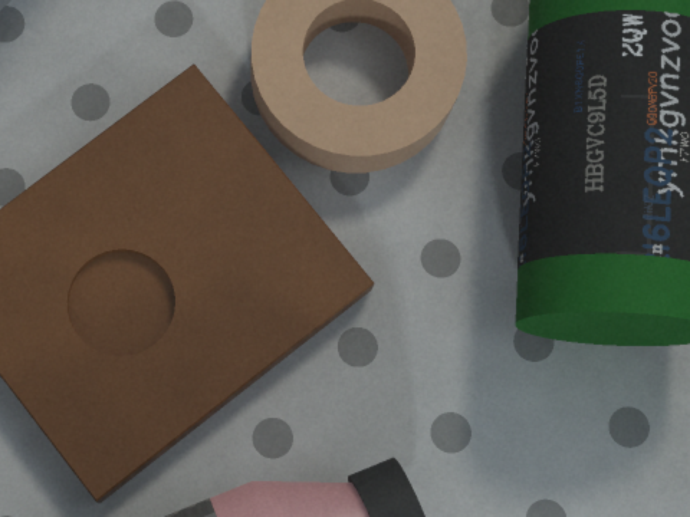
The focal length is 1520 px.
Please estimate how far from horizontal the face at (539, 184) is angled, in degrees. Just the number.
65

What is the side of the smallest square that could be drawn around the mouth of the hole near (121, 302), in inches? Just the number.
1.2

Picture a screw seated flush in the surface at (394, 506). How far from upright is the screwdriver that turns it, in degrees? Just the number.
12

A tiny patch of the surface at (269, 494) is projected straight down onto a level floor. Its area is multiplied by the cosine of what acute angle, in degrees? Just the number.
58

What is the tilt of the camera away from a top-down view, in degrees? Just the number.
12

